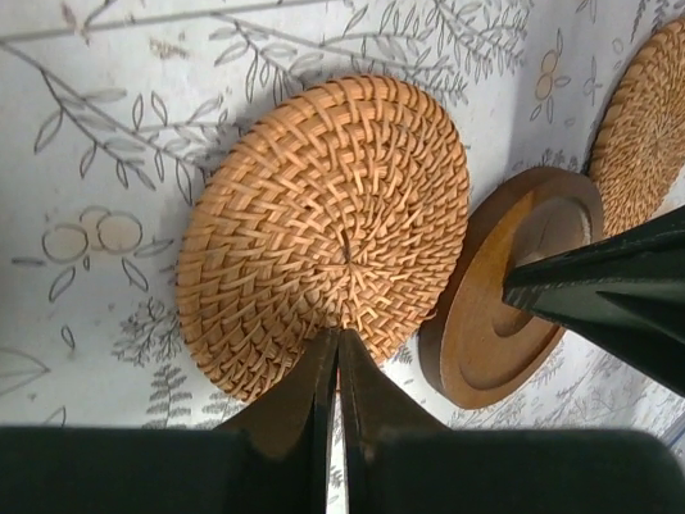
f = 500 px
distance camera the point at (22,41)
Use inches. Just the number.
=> 3.3
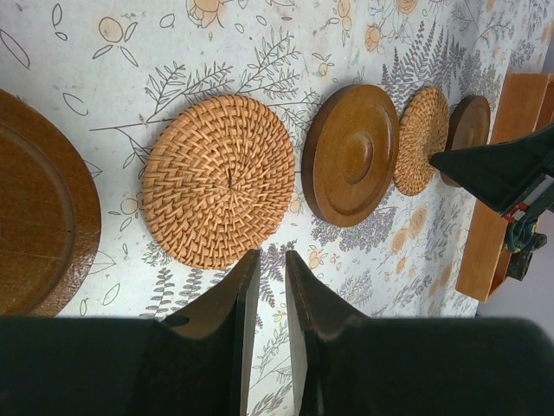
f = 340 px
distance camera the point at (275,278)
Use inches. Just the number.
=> 9.8
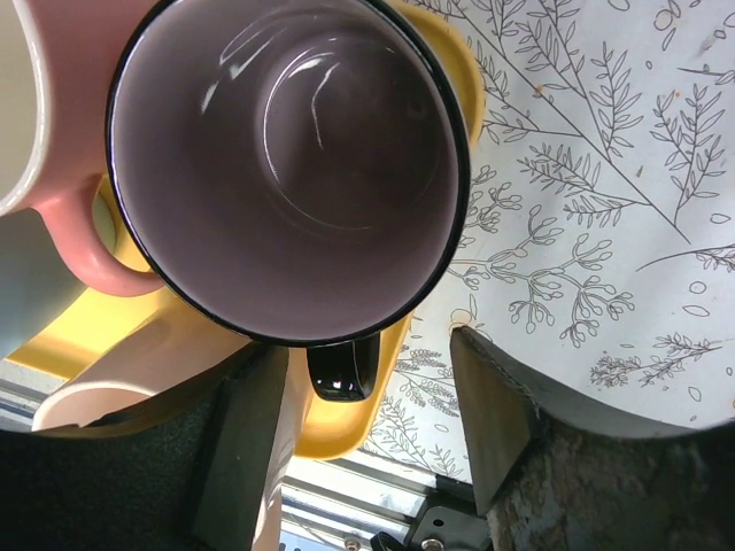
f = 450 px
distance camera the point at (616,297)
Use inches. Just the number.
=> 7.7
